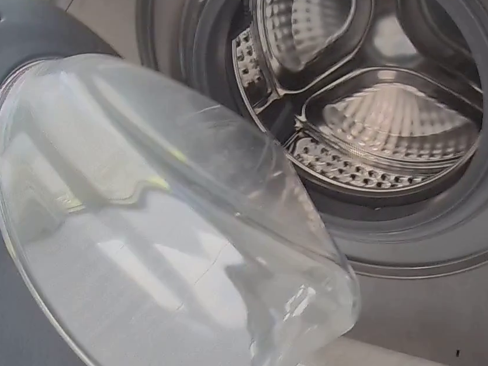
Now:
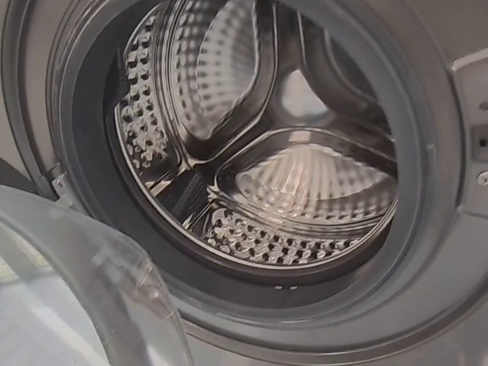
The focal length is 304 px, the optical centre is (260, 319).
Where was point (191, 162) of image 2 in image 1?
[281, 92]
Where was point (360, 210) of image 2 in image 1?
[438, 150]
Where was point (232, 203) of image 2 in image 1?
[317, 134]
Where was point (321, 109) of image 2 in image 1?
[411, 52]
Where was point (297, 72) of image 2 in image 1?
[391, 16]
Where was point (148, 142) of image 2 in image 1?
[244, 71]
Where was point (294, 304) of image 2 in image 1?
[381, 220]
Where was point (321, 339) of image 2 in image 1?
[400, 253]
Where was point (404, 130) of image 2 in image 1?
out of view
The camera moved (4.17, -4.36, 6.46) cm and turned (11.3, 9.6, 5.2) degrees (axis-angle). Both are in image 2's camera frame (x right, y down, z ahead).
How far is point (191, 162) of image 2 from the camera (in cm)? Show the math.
In image 1: (281, 92)
Lens distortion: too large to triangulate
Depth ≈ 53.2 cm
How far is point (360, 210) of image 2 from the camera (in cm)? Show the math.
In image 1: (438, 150)
Lens distortion: too large to triangulate
Depth ≈ 45.1 cm
